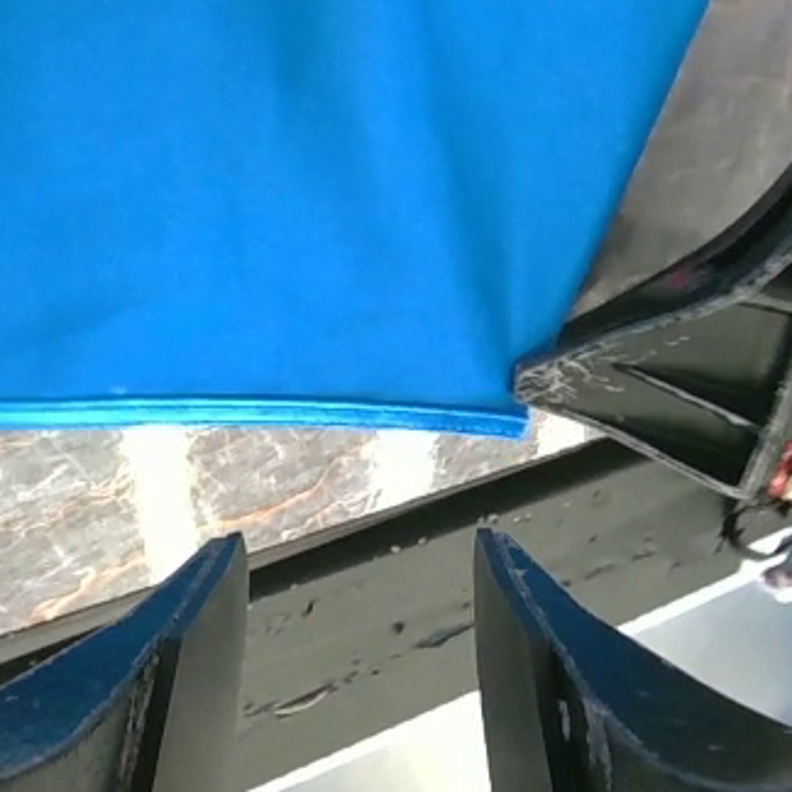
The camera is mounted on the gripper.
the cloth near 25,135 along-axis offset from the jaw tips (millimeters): 101
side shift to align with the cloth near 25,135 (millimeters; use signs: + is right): -73
